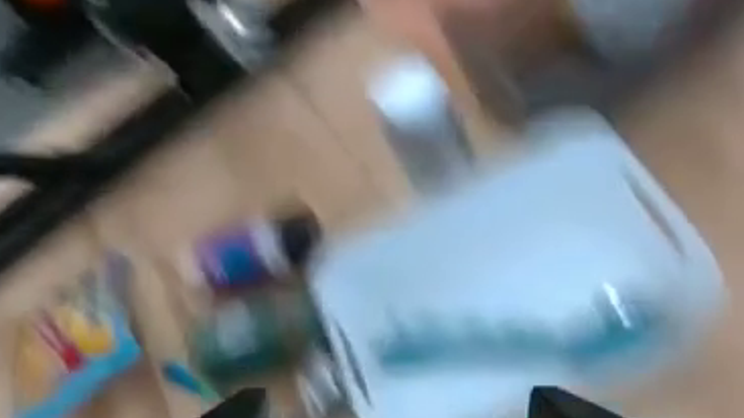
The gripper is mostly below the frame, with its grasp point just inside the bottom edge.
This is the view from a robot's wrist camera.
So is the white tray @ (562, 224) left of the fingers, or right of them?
It's right for the white tray @ (562, 224).

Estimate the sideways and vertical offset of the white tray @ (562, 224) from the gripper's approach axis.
Go 143 millimetres right and 51 millimetres down.

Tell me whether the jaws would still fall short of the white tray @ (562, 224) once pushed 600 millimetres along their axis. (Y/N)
N

